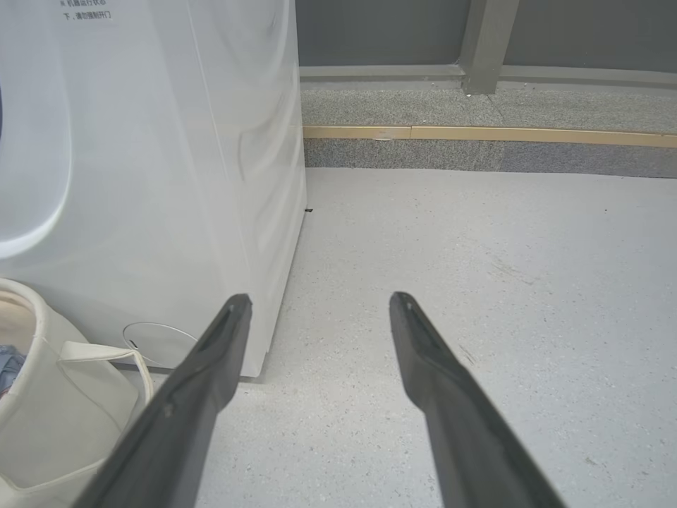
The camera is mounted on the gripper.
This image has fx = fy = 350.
Depth reading at the white washing machine at pixel (x=167, y=176)? Reply in plain English. Answer: The camera is 24.8 centimetres from the white washing machine at pixel (x=167, y=176).
Depth reading at the spot at pixel (x=281, y=77)? Reply in plain English. Answer: The camera is 45.7 centimetres from the spot at pixel (x=281, y=77).
Depth reading at the spot at pixel (x=374, y=461)? Reply in plain English. Answer: The camera is 41.3 centimetres from the spot at pixel (x=374, y=461).
Depth reading at the spot at pixel (x=3, y=22)? Reply in plain English. Answer: The camera is 19.8 centimetres from the spot at pixel (x=3, y=22).
